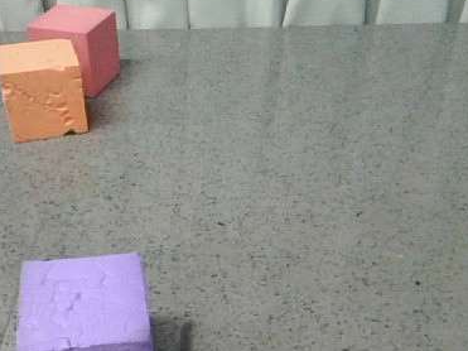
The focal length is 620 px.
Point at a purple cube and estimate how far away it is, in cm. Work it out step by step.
Pixel: (82, 323)
Edge pixels: (17, 350), (150, 335)
Span in pixels = √((150 − 17)² + (350 − 335)²) = 134 px
True span ≈ 5.7 cm
Depth = focal length × true span / span in pixels = 620 × 5.7 / 134 = 26.4 cm
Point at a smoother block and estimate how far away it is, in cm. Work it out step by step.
Pixel: (88, 27)
Edge pixels: (54, 7), (119, 72)
Span in pixels = √((119 − 54)² + (72 − 7)²) = 92 px
True span ≈ 8.2 cm
Depth = focal length × true span / span in pixels = 620 × 8.2 / 92 = 55.3 cm
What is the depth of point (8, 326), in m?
0.36
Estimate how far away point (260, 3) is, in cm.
68.7
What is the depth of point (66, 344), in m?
0.27
